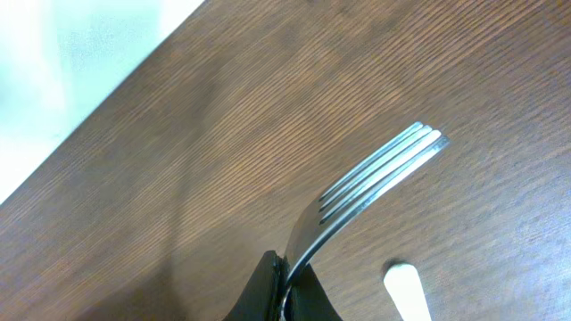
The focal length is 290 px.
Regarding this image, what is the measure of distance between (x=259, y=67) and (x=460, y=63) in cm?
13.0

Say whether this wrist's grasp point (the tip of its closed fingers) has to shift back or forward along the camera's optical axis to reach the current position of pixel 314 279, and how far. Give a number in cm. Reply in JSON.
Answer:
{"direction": "back", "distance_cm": 2.2}

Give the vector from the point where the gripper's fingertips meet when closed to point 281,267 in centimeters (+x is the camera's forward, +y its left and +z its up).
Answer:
(-1.1, 0.0, 0.4)

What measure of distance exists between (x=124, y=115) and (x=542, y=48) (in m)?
0.30

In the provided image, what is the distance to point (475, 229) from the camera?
178 millimetres

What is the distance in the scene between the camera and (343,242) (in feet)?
0.67

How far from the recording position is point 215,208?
0.757ft

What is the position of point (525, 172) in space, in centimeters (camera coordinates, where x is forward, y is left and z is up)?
(16.8, -14.2, -0.8)

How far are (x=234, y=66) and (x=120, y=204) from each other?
0.16 metres

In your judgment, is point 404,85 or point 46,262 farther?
point 46,262

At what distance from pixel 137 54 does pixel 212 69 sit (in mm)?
72

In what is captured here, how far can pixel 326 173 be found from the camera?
0.20 metres

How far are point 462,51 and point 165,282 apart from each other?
0.28 metres

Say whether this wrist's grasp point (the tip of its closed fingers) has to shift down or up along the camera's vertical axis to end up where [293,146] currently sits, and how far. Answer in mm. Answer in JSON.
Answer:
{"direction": "up", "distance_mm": 44}

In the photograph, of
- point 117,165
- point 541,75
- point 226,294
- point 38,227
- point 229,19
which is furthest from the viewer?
point 38,227

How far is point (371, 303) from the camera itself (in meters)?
0.20

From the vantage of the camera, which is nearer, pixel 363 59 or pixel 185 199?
pixel 363 59

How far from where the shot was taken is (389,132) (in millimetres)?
188

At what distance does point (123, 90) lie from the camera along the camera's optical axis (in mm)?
247

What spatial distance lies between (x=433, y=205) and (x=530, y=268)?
0.07 metres

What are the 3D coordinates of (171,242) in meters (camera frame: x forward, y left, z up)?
(0.246, 0.095, -0.070)

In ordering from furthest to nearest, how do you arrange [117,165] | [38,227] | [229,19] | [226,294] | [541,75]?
1. [38,227]
2. [117,165]
3. [226,294]
4. [229,19]
5. [541,75]

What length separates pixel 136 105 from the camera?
0.802 ft

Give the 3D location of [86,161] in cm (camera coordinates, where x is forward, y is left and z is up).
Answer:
(27.0, 18.5, -0.2)

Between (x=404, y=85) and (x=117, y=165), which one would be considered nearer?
(x=404, y=85)

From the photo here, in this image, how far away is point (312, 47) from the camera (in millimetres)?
198

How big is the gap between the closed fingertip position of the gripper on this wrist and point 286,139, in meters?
0.12
